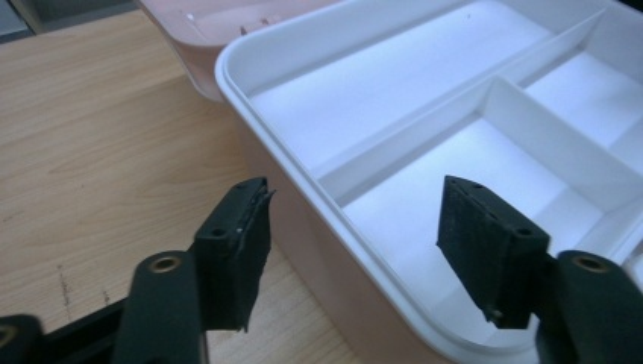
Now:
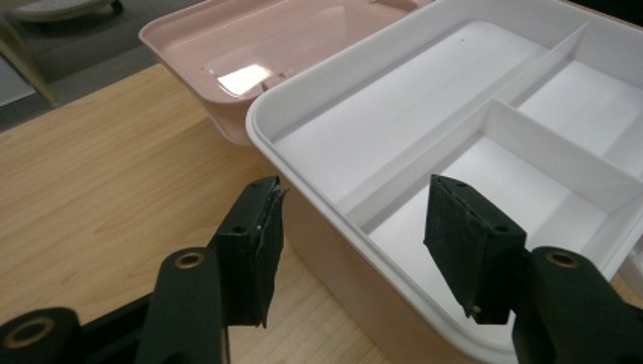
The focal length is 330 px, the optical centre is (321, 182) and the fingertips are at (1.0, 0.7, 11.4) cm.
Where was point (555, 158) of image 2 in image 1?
[555, 147]
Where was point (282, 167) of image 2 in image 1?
[255, 125]
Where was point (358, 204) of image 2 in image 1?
[332, 172]
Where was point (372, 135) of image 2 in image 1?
[360, 104]
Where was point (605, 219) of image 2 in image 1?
[601, 218]
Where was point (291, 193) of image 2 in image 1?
[261, 155]
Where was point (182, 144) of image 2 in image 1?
[160, 95]
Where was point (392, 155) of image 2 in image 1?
[379, 127]
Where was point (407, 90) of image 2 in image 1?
[404, 60]
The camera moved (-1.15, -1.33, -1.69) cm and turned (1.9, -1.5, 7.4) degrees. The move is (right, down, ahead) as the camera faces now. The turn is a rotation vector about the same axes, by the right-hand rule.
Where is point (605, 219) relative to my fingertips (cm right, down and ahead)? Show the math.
Match in image 1: (601, 218)
Lens distortion: small
With the camera's turn undone = (601, 218) rotated by (-1.9, 1.5, -7.4) degrees = (620, 192)
Parallax in y = 192 - 219 = -27 px
Pixels from centre = 192 - 182 = 10 px
Depth = (focal length · move down - pixels from centre · move ahead) / parallax = (330 · (-1.33) - 10 · (-1.69)) / (-27) = (-438.9 - (-16.9)) / (-27) = -422 / (-27) = 15.6 cm
Right of the camera ≈ 13.6 cm
Down from the camera ≈ 1.8 cm
Offset = (right, down, depth) - fingertips = (13.6, 1.8, 15.6) - (1.0, 0.7, 11.4) = (12.6, 1.1, 4.2) cm
Would closing now pinch that exact spot? no
